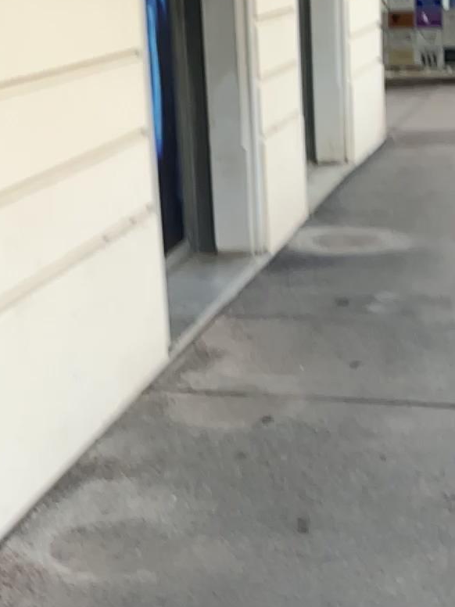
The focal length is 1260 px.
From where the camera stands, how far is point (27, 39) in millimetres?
3422

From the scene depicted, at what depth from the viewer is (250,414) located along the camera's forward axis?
4010 mm

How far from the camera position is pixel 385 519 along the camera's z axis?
3225mm

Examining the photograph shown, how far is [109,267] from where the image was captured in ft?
13.5

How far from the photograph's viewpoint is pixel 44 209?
141 inches

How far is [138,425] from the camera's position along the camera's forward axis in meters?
3.96
